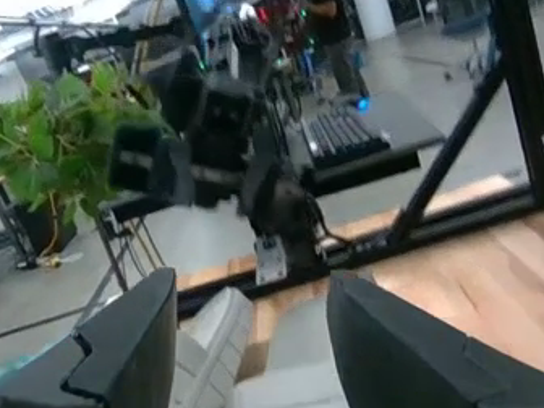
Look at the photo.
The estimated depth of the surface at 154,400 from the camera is 7.9 cm.
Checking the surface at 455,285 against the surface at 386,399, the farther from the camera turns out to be the surface at 455,285.
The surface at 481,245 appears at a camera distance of 82.9 cm.
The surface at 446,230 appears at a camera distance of 88.2 cm.
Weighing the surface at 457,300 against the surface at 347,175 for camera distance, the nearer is the surface at 457,300.
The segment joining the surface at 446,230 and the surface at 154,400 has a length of 85.5 cm.
